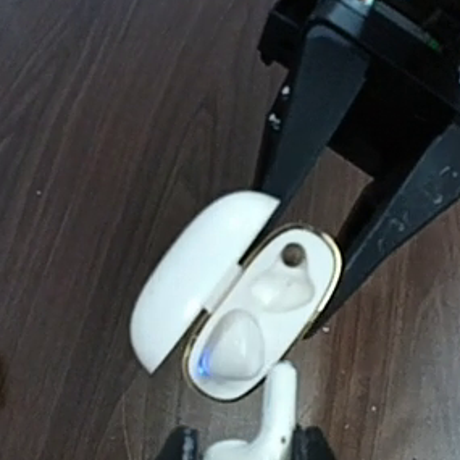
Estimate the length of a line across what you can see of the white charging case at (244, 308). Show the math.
Physical size ≈ 4.0 cm
Endpoints: (168, 251), (293, 345)
Apparent size = √((293 − 168)² + (345 − 251)²) = 156 px
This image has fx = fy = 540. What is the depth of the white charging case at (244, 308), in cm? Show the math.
Distance = focal length × physical size / apparent size = 540 × 4.0 / 156 = 13.8 cm
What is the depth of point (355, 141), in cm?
19.6
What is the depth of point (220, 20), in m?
0.543
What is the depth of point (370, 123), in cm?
18.6
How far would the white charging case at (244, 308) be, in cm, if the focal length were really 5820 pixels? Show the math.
Distance = focal length × physical size / apparent size = 5820 × 4.0 / 156 = 149.2 cm
